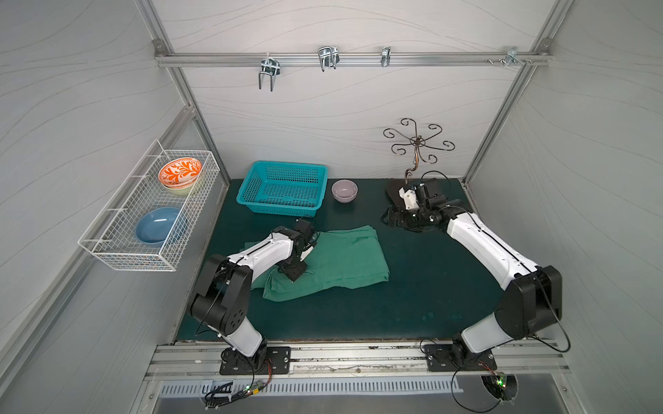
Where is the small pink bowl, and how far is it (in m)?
(344, 190), 1.145 m
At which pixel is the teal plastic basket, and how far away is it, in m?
(302, 185), 1.201 m
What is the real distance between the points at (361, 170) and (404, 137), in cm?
31.8
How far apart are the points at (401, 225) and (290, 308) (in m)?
0.476
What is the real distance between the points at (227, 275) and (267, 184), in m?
0.750
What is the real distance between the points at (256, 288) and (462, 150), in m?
1.042
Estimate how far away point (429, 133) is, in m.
0.950
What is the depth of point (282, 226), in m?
0.706
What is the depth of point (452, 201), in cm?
62.5
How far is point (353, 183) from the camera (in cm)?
113.9
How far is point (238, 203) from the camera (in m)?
1.017
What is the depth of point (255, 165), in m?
1.158
